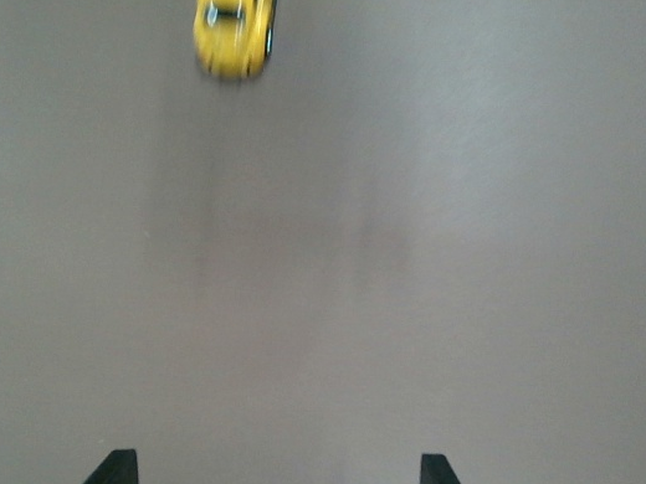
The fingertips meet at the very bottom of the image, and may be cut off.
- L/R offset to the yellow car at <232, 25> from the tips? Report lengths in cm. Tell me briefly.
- It comes to 3.7 cm to the left.
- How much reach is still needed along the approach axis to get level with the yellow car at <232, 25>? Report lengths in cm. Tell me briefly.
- It's 14.9 cm.
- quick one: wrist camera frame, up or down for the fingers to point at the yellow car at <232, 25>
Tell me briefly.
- Camera frame says up.
